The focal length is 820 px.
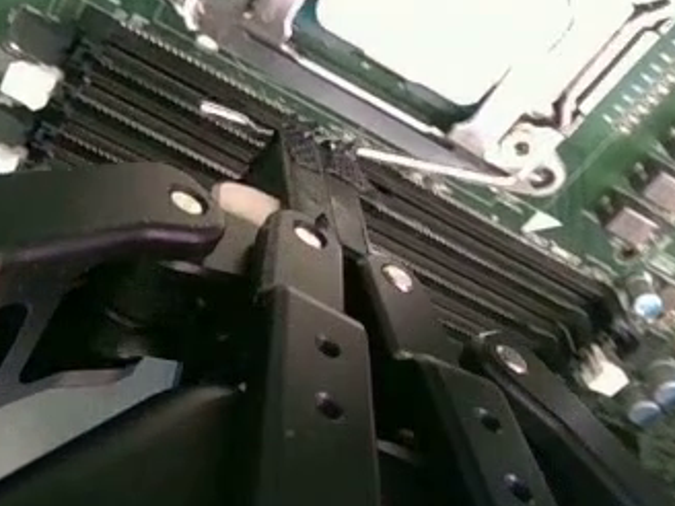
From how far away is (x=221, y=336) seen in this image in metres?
0.11

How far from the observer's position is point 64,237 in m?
0.09

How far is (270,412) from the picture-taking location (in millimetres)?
78

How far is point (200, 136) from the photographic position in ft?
0.57

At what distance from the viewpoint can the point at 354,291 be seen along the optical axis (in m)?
0.12

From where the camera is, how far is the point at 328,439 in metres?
0.08

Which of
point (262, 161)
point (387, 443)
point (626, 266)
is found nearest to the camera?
point (387, 443)

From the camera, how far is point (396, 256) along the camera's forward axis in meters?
0.20

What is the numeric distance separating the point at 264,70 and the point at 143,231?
0.07m

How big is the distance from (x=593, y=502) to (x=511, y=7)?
0.299ft

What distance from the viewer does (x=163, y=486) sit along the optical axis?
73 millimetres

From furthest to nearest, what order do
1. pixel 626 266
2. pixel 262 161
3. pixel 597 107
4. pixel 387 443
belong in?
pixel 626 266 → pixel 597 107 → pixel 262 161 → pixel 387 443

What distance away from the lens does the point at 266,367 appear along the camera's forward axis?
86 mm

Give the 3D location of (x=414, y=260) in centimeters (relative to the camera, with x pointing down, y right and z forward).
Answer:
(0.2, 1.8, 19.7)

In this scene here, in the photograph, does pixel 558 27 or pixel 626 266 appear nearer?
pixel 558 27

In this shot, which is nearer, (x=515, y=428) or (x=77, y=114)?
(x=515, y=428)

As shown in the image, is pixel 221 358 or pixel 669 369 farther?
pixel 669 369

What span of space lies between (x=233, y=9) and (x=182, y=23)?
0.01m

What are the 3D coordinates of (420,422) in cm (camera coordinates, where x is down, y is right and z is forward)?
(2.0, 0.9, 9.8)

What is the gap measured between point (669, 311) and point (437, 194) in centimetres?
6.8

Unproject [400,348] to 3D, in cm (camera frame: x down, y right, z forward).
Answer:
(1.2, 0.8, 10.9)

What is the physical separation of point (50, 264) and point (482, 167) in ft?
0.38

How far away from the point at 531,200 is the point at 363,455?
0.12 m
